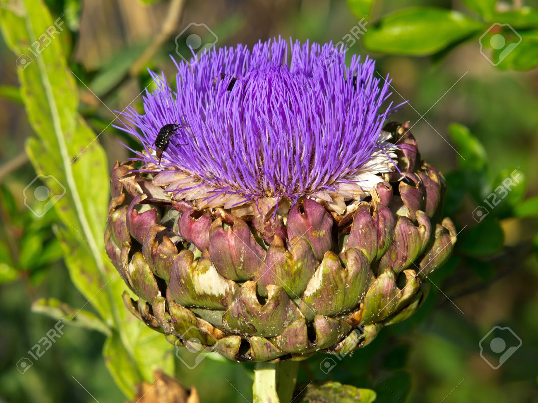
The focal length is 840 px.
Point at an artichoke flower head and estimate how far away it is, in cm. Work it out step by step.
Location: (275, 206)
Opposite edges: (113, 179), (455, 235)
Apparent span = √((455 - 113)² + (235 - 179)²) = 347 px
True span ≈ 9.6 cm
Depth = focal length · true span / apparent span = 840 · 9.6 / 347 = 23.2 cm
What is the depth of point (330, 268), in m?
0.219
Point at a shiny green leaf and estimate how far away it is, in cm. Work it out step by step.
Location: (419, 30)
Opposite edges: (362, 39), (481, 23)
Apparent span = √((481 - 362)² + (39 - 23)²) = 120 px
True span ≈ 3.9 cm
Depth = focal length · true span / apparent span = 840 · 3.9 / 120 = 27.3 cm
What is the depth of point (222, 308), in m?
0.226
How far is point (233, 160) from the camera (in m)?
0.239
